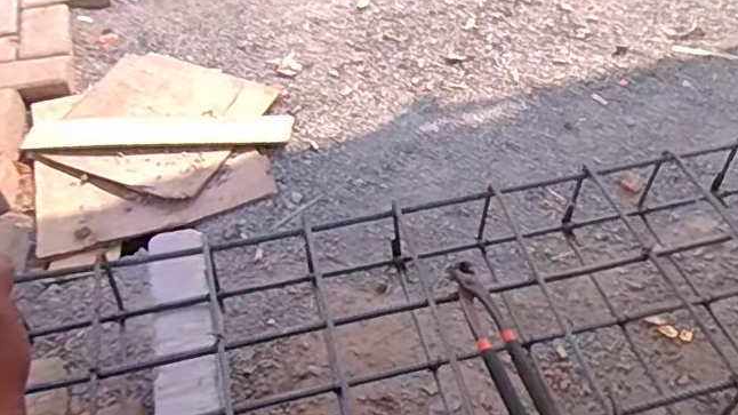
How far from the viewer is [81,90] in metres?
1.456

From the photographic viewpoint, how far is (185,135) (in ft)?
4.461

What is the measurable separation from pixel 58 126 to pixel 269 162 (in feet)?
1.382

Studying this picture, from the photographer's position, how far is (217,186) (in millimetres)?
1286

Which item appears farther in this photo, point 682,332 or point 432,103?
point 432,103

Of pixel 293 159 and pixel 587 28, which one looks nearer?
pixel 293 159

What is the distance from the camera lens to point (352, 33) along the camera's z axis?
5.521 ft

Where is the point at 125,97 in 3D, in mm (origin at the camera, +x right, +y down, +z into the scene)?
(-504, -227, 1419)

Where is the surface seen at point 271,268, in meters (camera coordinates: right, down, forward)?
(-0.166, 0.104, 1.155)

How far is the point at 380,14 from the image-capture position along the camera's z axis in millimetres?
1728

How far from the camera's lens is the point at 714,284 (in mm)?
1107

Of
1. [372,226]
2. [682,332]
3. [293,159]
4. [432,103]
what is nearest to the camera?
[682,332]

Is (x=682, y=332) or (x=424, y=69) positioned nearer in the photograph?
(x=682, y=332)

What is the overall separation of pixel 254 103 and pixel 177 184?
0.864 feet

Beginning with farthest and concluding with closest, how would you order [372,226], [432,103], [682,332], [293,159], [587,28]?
[587,28] > [432,103] > [293,159] > [372,226] > [682,332]

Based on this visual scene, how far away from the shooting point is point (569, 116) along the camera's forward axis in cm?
140.6

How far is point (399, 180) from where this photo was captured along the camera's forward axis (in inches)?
51.18

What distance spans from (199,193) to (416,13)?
0.785 meters

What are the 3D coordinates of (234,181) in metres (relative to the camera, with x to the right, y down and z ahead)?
(-0.256, -0.050, 1.297)

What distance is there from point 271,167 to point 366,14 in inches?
24.43

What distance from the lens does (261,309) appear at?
1.092m

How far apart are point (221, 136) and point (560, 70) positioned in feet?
2.529

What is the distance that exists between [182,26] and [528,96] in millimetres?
876
